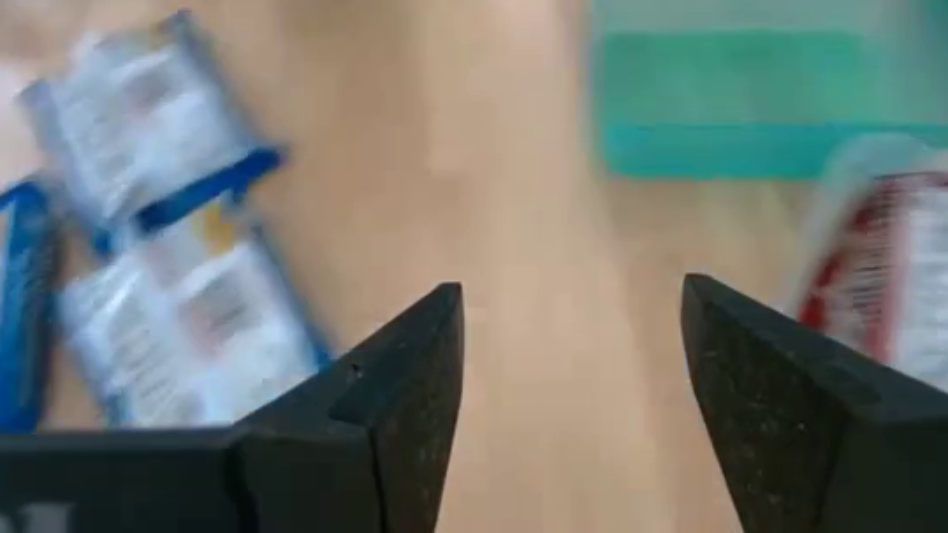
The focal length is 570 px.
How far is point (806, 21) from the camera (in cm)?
36.1
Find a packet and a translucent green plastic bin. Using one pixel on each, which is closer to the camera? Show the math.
Packet: at (146, 134), depth ≈ 32.1 cm
Translucent green plastic bin: at (790, 39), depth ≈ 35.8 cm
Compare the depths: 32.1 < 35.8
Answer: packet
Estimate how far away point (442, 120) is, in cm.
35.1
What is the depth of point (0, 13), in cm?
41.6
